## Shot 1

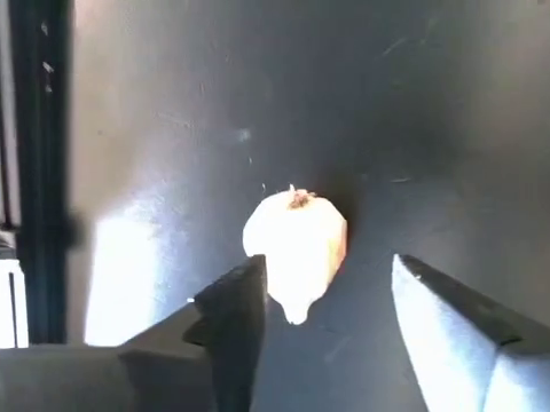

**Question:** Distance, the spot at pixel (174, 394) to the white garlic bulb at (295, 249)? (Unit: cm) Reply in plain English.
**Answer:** ~9.6 cm

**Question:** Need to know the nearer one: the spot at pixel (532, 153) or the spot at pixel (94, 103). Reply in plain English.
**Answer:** The spot at pixel (532, 153) is closer to the camera.

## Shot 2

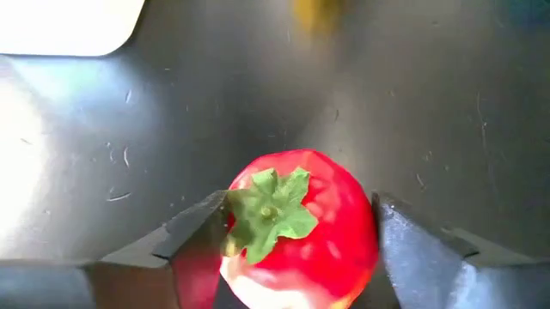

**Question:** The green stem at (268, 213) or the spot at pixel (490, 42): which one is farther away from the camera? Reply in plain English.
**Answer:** The farther one is the spot at pixel (490, 42).

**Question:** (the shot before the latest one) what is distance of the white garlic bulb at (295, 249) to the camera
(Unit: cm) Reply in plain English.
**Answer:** Its depth is about 14.1 cm.

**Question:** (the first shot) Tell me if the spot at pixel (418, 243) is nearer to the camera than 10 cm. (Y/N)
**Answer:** N

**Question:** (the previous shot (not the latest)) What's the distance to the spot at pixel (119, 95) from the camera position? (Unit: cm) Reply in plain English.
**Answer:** Looks like 19.8 cm.

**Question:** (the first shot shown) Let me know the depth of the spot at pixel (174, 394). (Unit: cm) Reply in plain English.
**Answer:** The camera is 4.8 cm from the spot at pixel (174, 394).

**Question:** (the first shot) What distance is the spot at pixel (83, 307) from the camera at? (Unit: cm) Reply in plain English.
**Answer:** The spot at pixel (83, 307) sits about 25.7 cm away.

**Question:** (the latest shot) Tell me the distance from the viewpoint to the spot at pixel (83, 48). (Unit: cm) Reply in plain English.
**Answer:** Roughly 19.6 cm.

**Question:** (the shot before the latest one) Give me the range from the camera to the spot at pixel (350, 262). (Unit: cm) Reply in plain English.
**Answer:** It's roughly 17.0 cm from the lens.

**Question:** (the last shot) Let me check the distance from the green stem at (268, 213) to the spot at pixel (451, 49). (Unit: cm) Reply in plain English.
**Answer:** 16.1 cm or so.

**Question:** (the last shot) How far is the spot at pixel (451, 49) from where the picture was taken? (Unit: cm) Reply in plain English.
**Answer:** 16.9 cm.

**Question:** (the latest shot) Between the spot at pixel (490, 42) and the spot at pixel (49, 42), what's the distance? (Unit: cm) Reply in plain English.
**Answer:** Looks like 29.9 cm.

